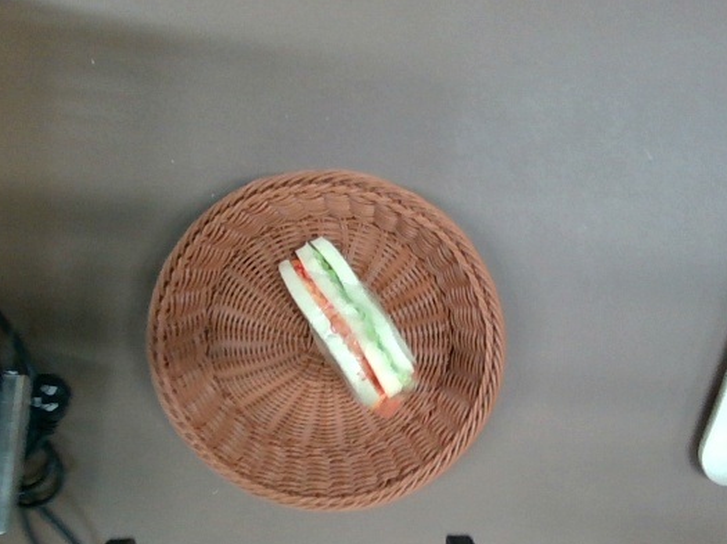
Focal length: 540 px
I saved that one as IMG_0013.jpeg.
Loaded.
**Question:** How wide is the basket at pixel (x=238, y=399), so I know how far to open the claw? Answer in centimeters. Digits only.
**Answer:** 29.1

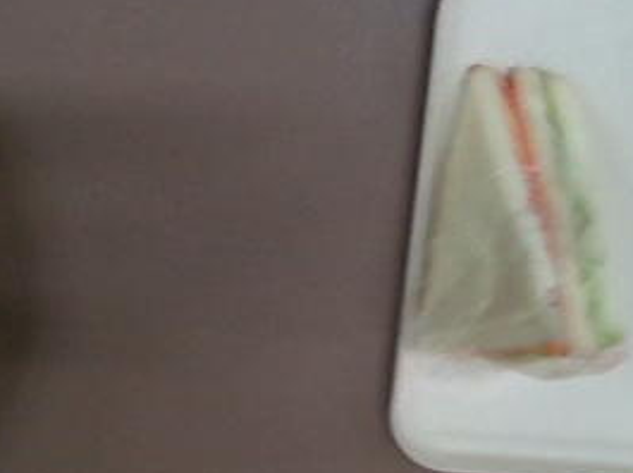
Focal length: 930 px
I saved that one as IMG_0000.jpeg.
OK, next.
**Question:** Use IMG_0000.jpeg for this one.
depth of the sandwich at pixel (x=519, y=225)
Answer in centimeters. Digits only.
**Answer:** 41.8

